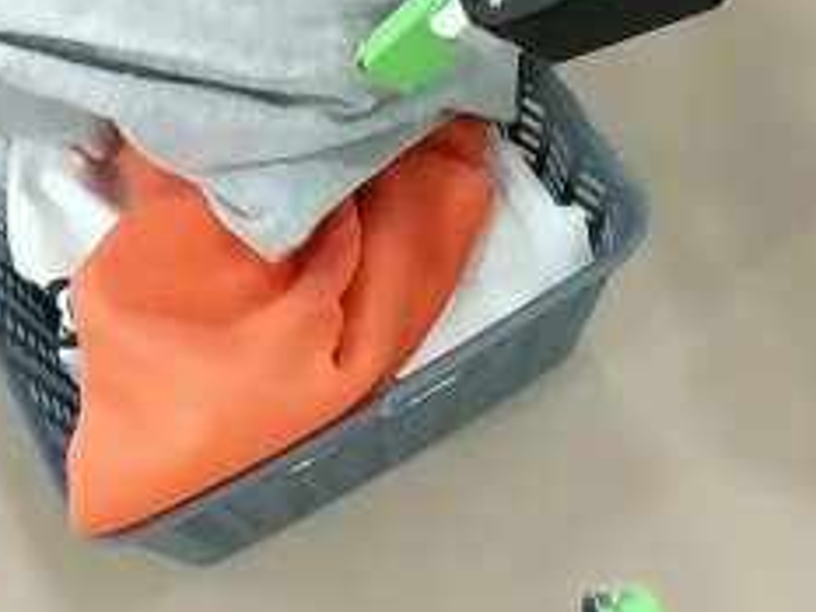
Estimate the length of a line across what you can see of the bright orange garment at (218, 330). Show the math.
Actual span ≈ 12.3 cm
Opposite edges: (79, 341), (436, 315)
Span in the image = sqrt((436 - 79)^2 + (341 - 315)^2) = 358 px
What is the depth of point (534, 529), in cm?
49.8
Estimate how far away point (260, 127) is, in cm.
38.7
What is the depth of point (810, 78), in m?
0.55
